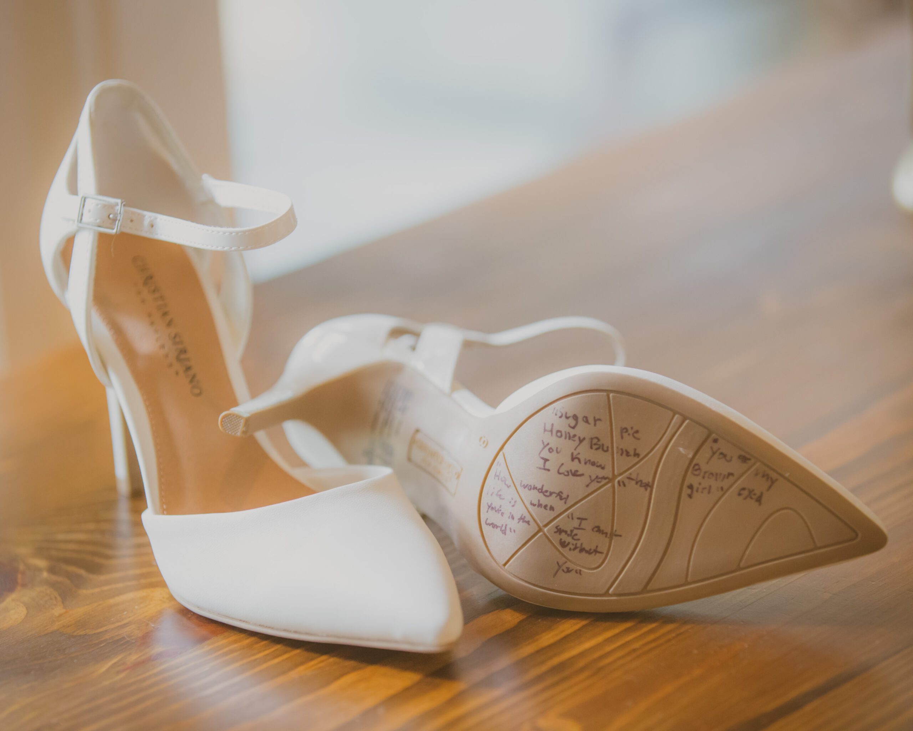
Camera distance of the white ankle strap at pixel column 117, row 217? Report lengths in mm.
=> 481
So is the shoe insole further from the camera than 900 mm, would you say? Return a boolean.
=> False
Which one is closer up, the white high heel shoe at pixel column 567, row 466 or the point at column 883, row 355?
=> white high heel shoe at pixel column 567, row 466
Estimate the distance between the camera and the point at column 498, row 458. Report lengths in mm.
=> 435
Give me the depth of the point at column 699, row 504. Report lengths in mm.
=> 417
What is the true 3D distance from the shoe insole at pixel column 182, row 379 to the white high heel shoe at pixel column 567, row 466? Report lengths in mm.
=> 169
What's the distance from my viewpoint to the point at column 770, row 525? Report lengths in mm.
=> 417
